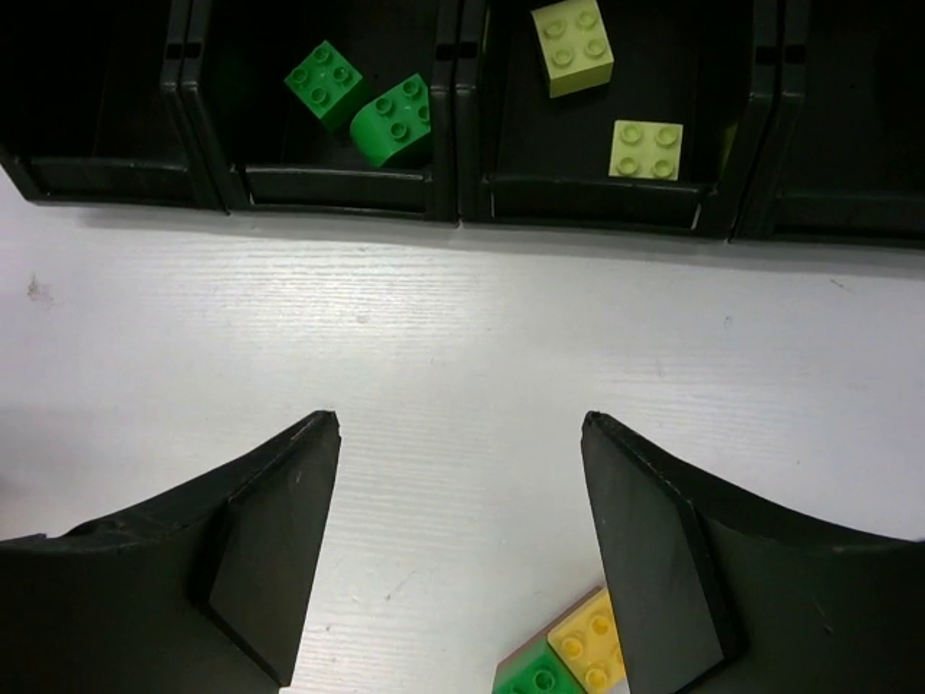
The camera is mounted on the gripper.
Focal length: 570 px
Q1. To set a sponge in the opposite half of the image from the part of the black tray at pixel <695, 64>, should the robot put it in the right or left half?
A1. Left

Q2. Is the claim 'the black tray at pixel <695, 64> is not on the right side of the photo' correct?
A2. No

